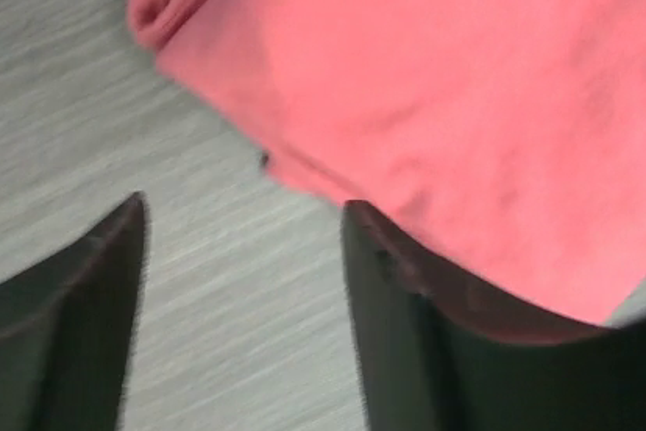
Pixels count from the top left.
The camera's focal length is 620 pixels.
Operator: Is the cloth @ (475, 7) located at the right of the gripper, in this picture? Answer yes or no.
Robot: Yes
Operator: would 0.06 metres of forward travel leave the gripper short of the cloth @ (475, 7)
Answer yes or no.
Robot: Yes
